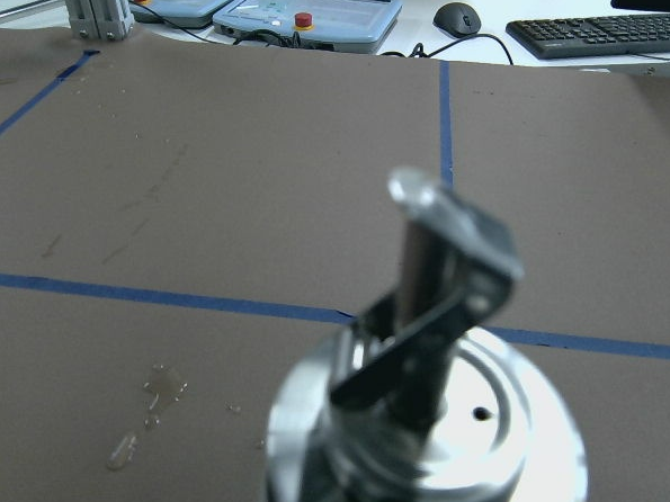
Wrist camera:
Input: distance camera the surface at (229, 113)
Report lengths in cm.
Output: Approximately 50.3 cm
Input: what depth is the surface at (73, 45) at
Report lengths in cm.
Output: Approximately 61.2 cm
Input: Depth reading at the surface at (502, 474)? Report lengths in cm.
Output: Approximately 14.9 cm
Input: Work out how far the surface at (556, 186) is from the camera's viewpoint. Report lengths in cm.
Output: Approximately 42.4 cm
Input: Determine whether the surface at (625, 410) is positioned farther from the camera than the surface at (306, 442). Yes or no?
Output: Yes
Input: Is the camera more than 20 cm away from the surface at (246, 396)? Yes or no?
Output: Yes
